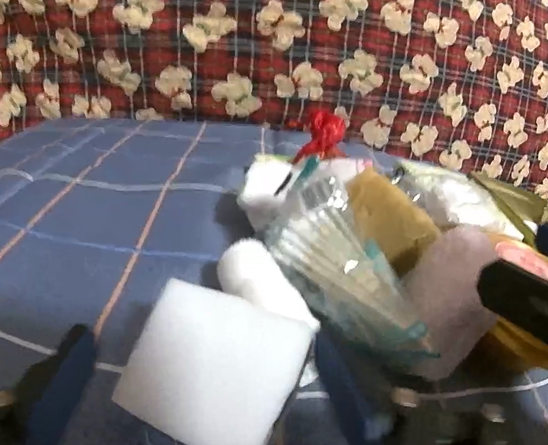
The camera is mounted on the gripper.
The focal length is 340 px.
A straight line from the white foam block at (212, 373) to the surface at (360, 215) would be 12.2 centimetres long.
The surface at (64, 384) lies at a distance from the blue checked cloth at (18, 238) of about 17.3 centimetres.
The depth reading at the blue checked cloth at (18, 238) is 18.8 centimetres.
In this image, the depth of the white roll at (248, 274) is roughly 16.2 centimetres.
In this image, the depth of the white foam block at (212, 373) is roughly 10.1 centimetres.
